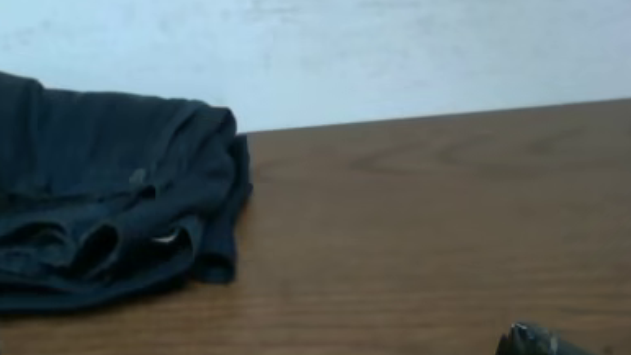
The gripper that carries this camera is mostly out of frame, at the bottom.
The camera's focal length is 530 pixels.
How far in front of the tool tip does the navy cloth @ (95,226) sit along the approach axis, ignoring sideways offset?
8.2 inches
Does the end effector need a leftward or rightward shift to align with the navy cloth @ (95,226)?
left
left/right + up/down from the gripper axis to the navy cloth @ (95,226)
left: 3.8 inches; down: 4.3 inches
